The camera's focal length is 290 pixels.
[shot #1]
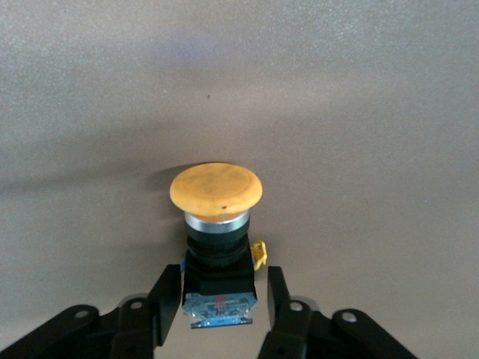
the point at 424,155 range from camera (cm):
14.7
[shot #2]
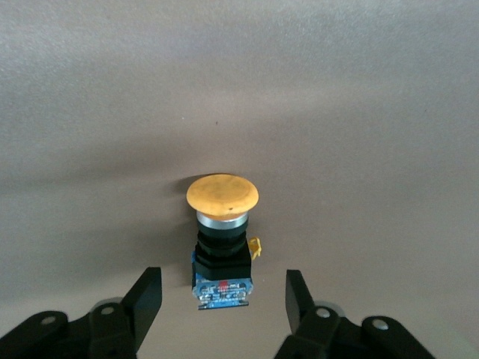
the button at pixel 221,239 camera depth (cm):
15.7
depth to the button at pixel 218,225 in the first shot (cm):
11.8
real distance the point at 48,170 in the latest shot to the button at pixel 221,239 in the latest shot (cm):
10.3
